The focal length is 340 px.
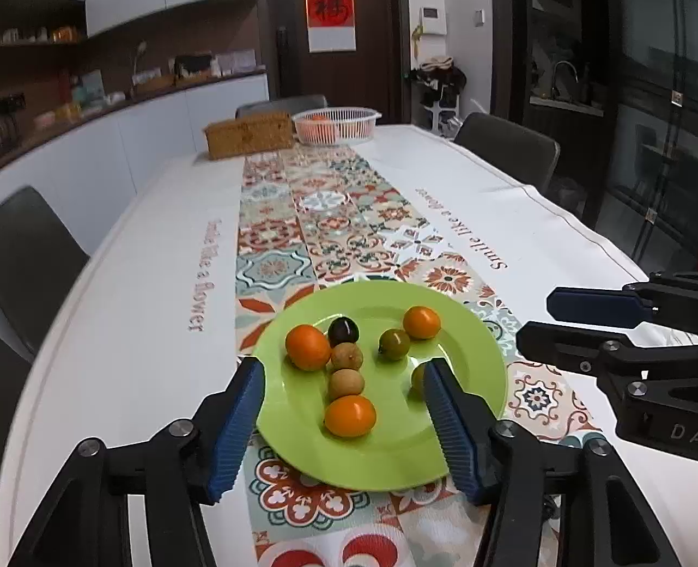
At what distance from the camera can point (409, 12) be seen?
166.2cm

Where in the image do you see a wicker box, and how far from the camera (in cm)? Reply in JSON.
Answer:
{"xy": [248, 133], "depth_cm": 84.9}

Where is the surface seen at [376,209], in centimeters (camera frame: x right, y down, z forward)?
(4.6, -12.2, 54.4)

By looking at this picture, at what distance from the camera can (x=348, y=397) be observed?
232 millimetres

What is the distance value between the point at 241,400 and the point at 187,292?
34.0 cm

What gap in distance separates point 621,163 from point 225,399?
1.589 metres

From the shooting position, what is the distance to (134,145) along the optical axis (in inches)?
58.76

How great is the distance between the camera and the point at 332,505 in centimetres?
19.4

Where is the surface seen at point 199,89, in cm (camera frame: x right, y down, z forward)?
(-80.3, -104.5, 145.8)

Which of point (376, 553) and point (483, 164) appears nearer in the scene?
point (376, 553)

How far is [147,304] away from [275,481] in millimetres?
287

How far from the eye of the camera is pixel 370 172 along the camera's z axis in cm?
69.5

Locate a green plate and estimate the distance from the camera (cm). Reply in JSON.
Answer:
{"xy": [392, 459], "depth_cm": 20.8}

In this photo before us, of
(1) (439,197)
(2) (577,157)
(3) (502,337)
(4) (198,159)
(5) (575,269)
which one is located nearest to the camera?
(3) (502,337)

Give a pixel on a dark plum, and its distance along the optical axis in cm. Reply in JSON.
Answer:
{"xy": [344, 331], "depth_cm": 29.4}

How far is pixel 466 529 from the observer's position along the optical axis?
0.559 feet

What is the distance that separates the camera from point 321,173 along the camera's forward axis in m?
0.702

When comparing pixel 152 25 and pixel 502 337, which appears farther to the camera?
pixel 152 25

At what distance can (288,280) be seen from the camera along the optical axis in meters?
0.397

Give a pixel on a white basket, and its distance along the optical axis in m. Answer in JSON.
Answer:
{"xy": [335, 125], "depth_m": 0.860}

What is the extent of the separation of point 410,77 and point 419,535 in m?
2.364
